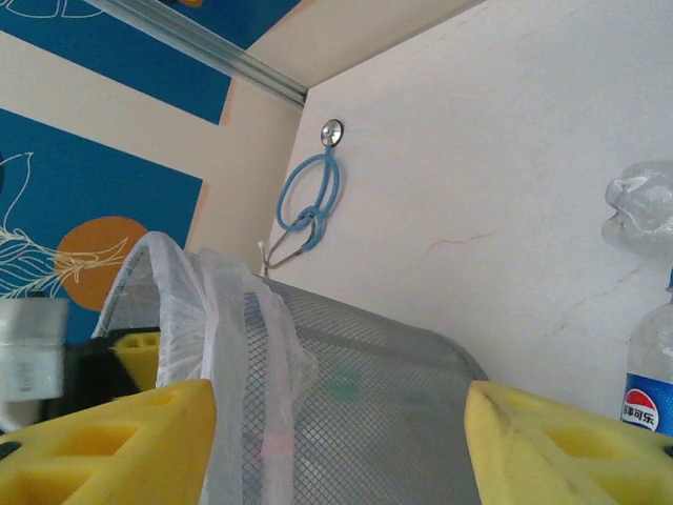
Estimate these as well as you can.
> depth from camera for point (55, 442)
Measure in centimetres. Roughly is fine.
6
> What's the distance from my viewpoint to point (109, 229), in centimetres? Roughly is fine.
68
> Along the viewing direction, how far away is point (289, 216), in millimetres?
727
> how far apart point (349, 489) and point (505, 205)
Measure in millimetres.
292
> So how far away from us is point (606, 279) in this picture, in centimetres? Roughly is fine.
30
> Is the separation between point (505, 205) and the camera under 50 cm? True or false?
true
